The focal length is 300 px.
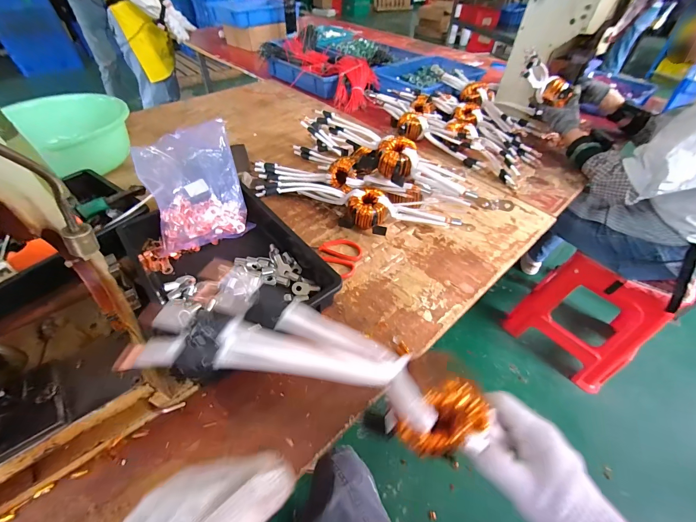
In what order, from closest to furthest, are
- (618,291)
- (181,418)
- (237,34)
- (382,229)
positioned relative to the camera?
(181,418) < (382,229) < (618,291) < (237,34)

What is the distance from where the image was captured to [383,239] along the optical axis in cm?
62.3

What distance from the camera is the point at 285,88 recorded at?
1.183 meters

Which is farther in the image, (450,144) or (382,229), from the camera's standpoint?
(450,144)

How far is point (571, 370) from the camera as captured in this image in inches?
44.57

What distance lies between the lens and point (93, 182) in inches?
26.62

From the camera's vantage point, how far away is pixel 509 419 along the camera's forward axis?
0.935 ft

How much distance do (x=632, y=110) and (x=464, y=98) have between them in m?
0.518

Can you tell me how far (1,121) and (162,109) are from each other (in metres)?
0.698

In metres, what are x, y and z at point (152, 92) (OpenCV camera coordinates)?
(-1.297, -1.120, 1.961)

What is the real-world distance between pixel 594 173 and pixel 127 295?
1.072 m

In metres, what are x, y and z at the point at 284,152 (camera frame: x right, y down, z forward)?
(-0.186, -0.314, 0.859)

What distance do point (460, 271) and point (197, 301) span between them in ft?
1.562

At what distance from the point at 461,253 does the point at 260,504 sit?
1.765 ft

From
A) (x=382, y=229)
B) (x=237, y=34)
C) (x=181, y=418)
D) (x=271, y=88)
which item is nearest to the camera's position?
(x=181, y=418)

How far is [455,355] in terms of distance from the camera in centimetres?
118.8

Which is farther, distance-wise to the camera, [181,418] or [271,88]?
[271,88]

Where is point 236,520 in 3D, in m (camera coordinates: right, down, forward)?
(-0.058, 0.135, 0.155)

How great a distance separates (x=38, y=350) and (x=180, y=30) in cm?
211.0

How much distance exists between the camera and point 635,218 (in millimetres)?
823

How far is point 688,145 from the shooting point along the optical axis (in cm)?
62.3

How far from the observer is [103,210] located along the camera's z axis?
587 millimetres

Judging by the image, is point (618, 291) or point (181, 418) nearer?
point (181, 418)
